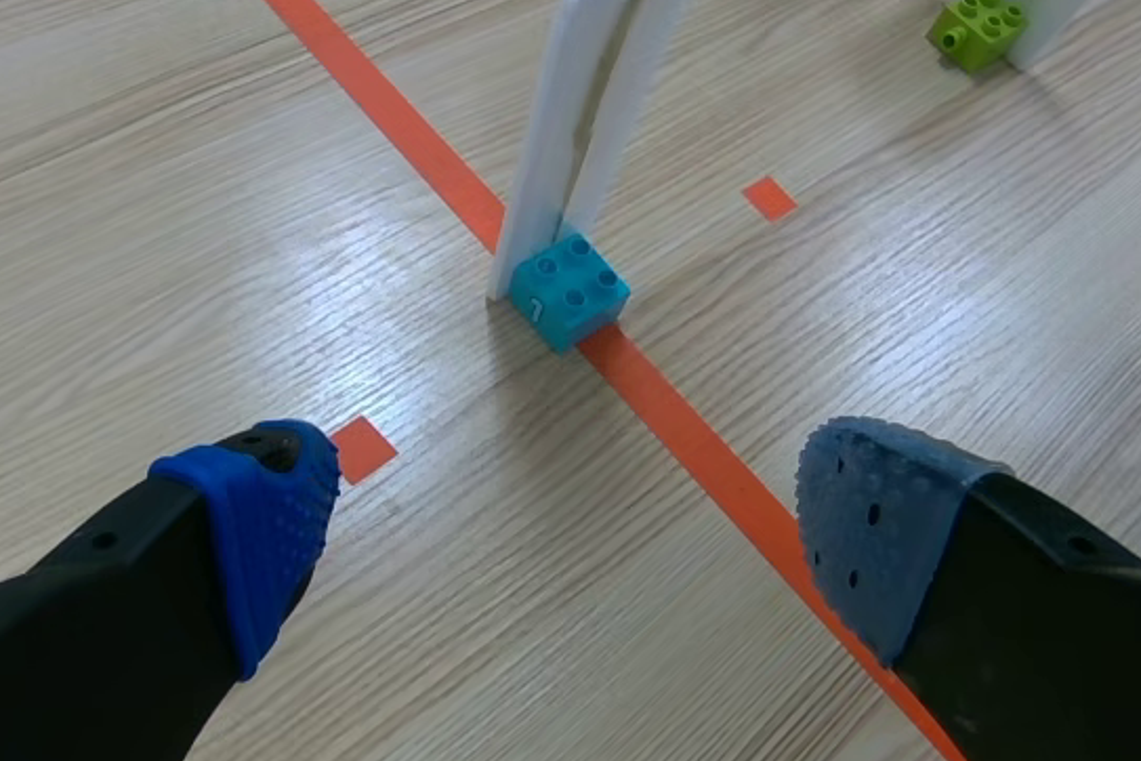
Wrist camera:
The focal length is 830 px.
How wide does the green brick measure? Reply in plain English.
4.2 centimeters, roughly.
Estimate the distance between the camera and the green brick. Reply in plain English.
Roughly 40.5 centimeters.
